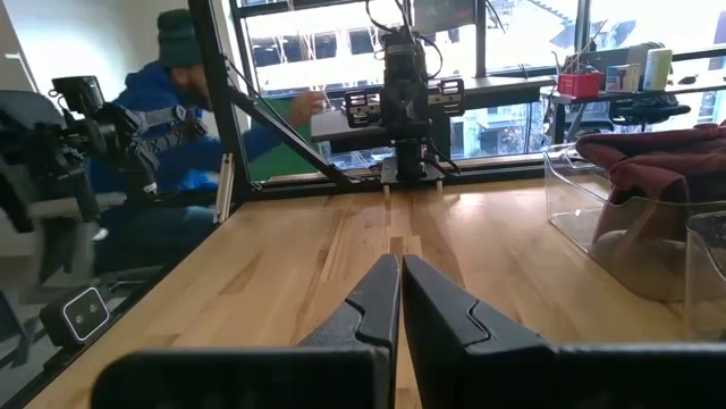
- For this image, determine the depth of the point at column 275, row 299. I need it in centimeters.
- 44.0 cm.
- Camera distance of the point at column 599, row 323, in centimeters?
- 34.6 cm.
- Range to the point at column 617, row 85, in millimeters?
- 2298 mm.
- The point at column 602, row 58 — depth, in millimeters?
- 2398 mm.
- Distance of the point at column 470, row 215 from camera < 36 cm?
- Nope.
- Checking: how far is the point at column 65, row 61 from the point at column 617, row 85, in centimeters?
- 382.8 cm.
